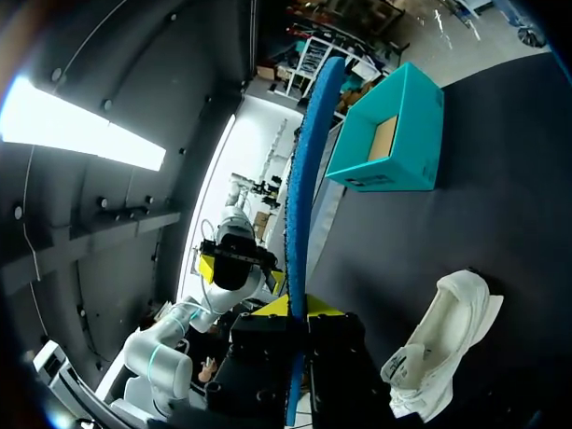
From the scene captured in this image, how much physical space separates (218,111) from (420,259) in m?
5.241

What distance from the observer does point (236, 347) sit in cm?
6.6

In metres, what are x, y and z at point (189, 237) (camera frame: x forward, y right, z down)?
(4.594, -2.477, 0.560)

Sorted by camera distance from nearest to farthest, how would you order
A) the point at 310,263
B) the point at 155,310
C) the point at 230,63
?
the point at 310,263, the point at 230,63, the point at 155,310

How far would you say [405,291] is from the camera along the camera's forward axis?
0.321 metres

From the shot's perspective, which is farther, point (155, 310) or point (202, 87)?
point (155, 310)

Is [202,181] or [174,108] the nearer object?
[174,108]

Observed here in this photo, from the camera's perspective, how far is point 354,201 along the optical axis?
689 mm

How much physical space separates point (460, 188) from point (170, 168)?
4.859 meters

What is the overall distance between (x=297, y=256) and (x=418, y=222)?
39.1cm

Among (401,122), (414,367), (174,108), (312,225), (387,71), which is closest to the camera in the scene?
(414,367)

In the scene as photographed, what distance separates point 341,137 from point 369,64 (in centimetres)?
294.0

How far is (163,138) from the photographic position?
3.177 m

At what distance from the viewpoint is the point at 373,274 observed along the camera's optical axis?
0.445 meters

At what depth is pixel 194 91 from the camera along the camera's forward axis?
132.22 inches

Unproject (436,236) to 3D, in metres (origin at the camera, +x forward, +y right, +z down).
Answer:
(0.292, 0.285, 0.039)

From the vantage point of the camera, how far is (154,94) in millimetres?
2225

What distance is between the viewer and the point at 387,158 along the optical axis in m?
0.312

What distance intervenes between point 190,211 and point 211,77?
3371mm

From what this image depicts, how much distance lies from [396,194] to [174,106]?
413.2 centimetres

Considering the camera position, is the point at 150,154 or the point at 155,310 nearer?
the point at 150,154

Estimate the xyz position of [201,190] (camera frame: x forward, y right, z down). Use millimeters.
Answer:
(4504, -2097, -598)

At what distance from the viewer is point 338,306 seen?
541mm
